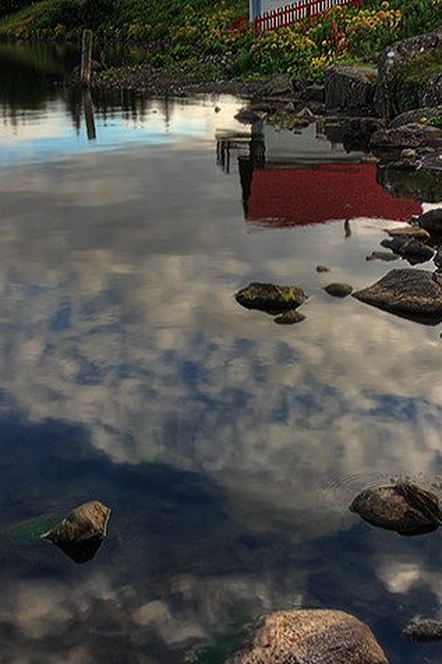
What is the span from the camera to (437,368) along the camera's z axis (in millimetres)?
9736

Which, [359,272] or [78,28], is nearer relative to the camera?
[359,272]

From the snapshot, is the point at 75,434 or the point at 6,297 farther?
the point at 6,297

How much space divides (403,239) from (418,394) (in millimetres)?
5607

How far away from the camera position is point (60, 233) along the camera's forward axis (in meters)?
15.2

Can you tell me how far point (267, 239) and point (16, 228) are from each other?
4.16 m

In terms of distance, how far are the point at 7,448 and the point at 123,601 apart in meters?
2.49

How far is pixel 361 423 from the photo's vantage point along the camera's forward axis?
8568mm

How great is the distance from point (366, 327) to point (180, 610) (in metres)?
5.52

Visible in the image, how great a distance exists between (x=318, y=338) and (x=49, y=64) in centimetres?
4536

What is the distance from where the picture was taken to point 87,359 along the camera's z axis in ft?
32.9

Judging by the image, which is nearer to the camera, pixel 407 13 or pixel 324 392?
pixel 324 392

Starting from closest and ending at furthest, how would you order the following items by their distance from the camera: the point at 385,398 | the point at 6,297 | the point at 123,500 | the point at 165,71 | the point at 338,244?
the point at 123,500 < the point at 385,398 < the point at 6,297 < the point at 338,244 < the point at 165,71

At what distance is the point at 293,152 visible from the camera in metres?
22.6

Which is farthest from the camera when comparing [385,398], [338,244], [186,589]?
[338,244]

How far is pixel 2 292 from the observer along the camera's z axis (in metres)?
12.2

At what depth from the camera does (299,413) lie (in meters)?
8.75

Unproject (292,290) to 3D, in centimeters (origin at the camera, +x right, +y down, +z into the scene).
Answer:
(87, -51, 1181)

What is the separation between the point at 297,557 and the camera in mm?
6493

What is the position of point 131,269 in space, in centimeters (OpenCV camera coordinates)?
(-125, -87, 1333)

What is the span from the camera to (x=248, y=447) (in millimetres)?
8120

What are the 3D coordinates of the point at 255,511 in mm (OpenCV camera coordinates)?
(253, 1315, 7112)

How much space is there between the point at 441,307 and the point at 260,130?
15749 millimetres
